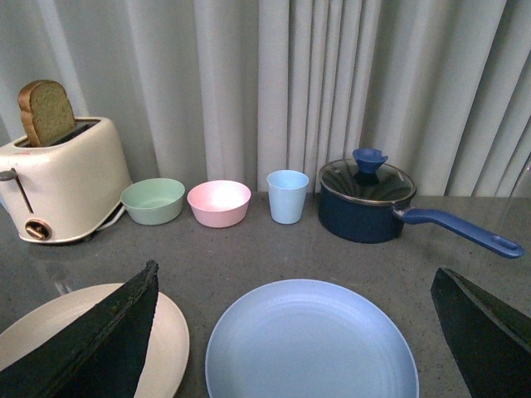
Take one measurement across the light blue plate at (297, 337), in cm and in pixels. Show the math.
Physical size ≈ 21.9 cm
Edges: (210, 338), (403, 338)
Apparent size = 403 - 210 = 193 px
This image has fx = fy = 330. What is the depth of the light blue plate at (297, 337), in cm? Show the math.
Distance from the camera = focal length × physical size / apparent size = 330 × 21.9 / 193 = 37.4 cm
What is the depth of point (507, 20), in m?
0.54
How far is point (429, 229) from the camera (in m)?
0.60
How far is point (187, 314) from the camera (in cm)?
43.4
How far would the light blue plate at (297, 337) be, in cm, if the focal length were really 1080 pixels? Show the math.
Distance from the camera = focal length × physical size / apparent size = 1080 × 21.9 / 193 = 122.5 cm
